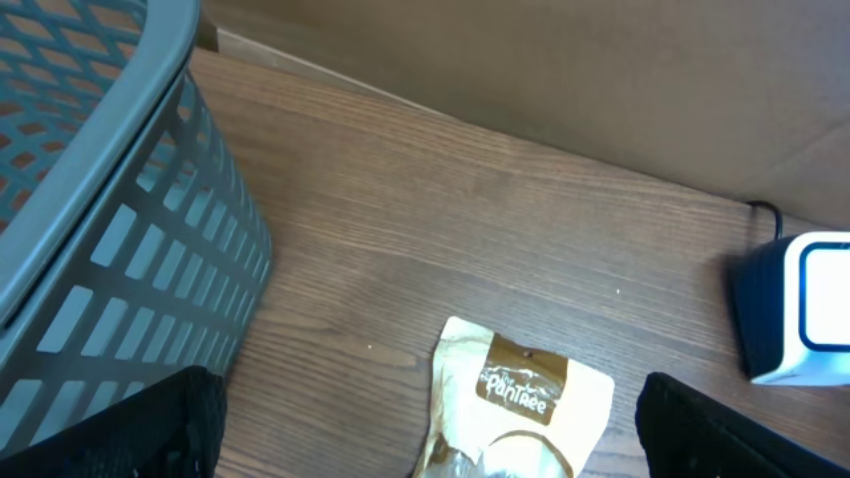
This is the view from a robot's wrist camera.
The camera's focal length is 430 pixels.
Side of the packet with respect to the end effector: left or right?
right
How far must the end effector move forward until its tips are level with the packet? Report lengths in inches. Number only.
7.7
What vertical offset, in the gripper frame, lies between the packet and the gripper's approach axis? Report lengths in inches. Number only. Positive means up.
-8.2
